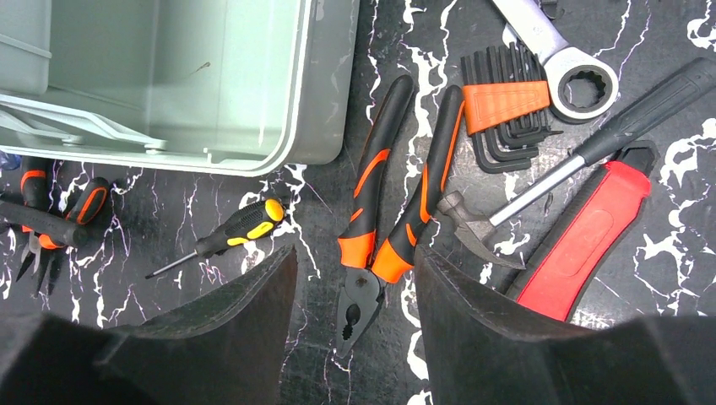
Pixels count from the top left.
Input: On which side, left or right, of the fingers is the silver wrench?
Options: left | right
Output: right
Input: Tool tip moves 4 centimetres along its heading. Still short of the hammer afterwards?
Options: Yes | No
Output: Yes
Input: Tell me the sideways distance I'd have to cover to line up with the hammer.
Options: 18 centimetres to the left | 18 centimetres to the right
Output: 18 centimetres to the right
